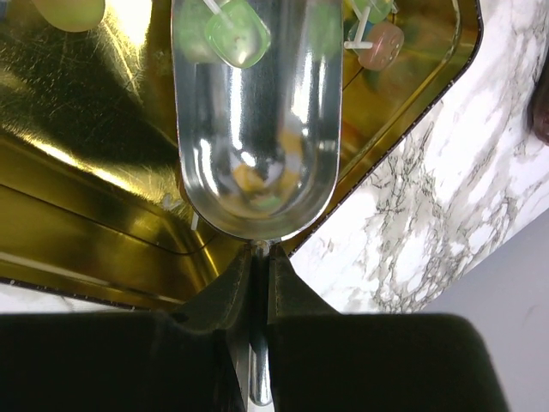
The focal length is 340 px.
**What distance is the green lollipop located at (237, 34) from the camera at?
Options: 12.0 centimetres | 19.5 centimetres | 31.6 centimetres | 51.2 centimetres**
12.0 centimetres

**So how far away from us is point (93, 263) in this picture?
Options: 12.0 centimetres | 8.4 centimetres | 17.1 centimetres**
12.0 centimetres

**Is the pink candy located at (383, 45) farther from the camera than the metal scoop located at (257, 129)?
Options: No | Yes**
Yes

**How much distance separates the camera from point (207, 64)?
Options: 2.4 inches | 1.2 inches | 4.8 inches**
4.8 inches

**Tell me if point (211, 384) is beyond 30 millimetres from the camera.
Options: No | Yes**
Yes

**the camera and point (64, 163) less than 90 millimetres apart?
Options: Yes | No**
No

